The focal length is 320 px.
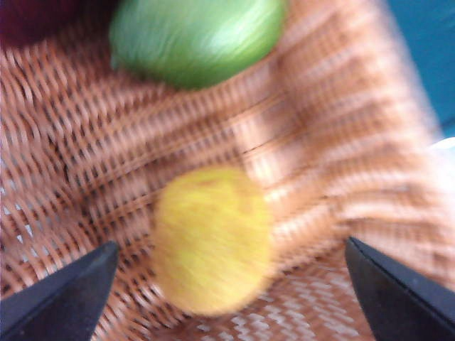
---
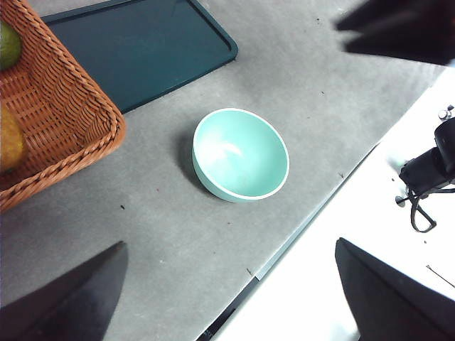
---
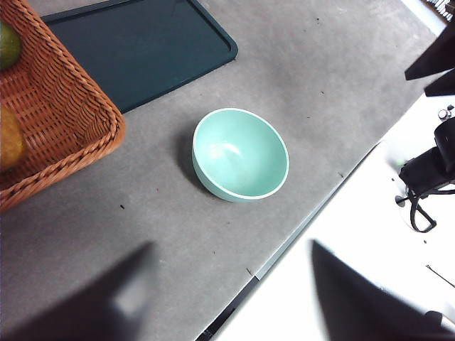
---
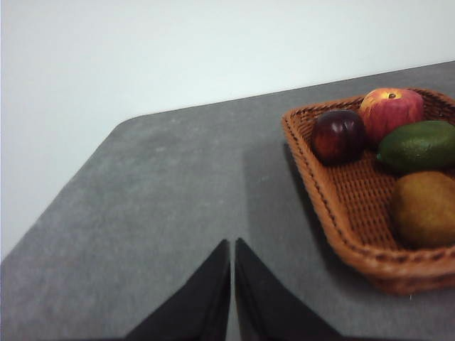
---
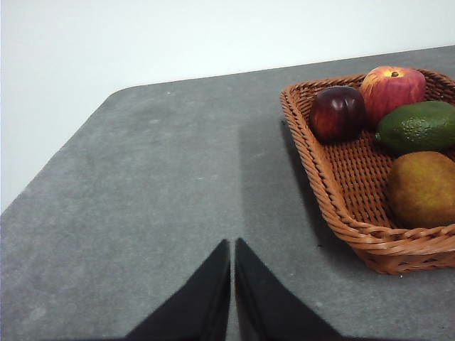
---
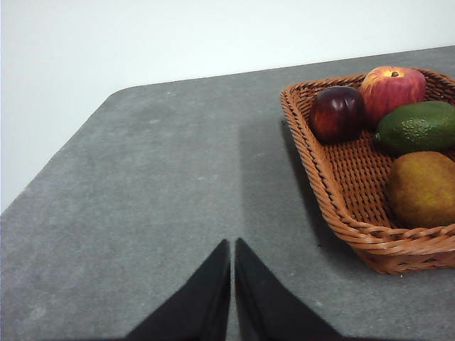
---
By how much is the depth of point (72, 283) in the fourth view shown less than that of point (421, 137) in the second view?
0.304 meters.

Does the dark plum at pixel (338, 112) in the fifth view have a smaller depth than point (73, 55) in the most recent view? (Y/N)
Y.

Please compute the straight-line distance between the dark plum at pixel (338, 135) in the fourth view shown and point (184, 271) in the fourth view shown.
0.216 meters.

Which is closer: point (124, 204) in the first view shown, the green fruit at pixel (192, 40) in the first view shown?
The green fruit at pixel (192, 40) in the first view shown.

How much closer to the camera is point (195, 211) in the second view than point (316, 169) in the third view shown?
0.101 meters.

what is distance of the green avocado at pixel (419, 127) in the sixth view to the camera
0.311 meters.

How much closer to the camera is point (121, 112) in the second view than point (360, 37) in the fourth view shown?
0.283 meters.

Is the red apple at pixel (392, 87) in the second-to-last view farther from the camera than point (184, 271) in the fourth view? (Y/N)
Y.

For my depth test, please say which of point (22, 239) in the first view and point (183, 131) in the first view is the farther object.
Point (183, 131) in the first view.

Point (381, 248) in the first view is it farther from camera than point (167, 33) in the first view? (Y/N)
Y.

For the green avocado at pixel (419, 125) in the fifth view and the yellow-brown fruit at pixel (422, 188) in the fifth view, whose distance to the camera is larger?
The green avocado.

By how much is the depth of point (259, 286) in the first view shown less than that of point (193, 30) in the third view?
0.361 meters.

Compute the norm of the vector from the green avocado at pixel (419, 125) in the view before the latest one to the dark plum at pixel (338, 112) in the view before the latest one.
0.078 meters.

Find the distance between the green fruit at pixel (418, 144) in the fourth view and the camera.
0.316 meters.

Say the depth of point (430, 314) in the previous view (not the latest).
0.211 meters.

